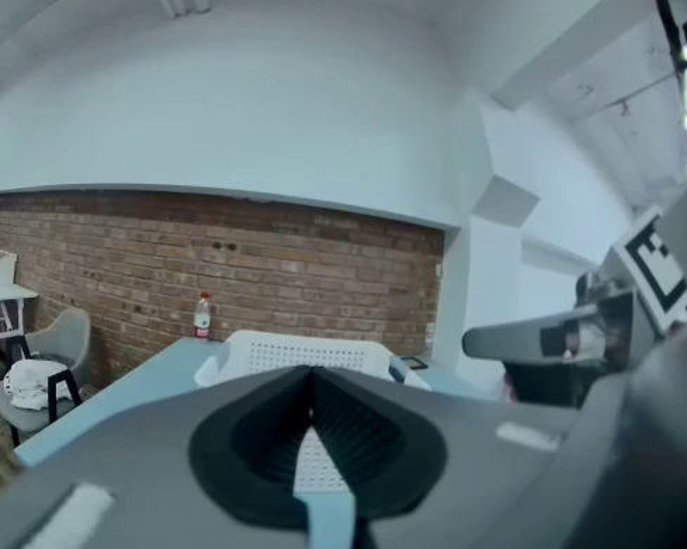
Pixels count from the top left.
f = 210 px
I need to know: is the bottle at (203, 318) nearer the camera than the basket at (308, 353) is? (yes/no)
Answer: no
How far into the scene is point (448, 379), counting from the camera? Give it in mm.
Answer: 811
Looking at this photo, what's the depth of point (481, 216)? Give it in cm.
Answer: 97.2
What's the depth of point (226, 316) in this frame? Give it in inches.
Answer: 33.4
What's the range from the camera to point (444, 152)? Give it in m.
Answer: 0.989
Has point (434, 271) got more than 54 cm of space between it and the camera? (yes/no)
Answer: yes
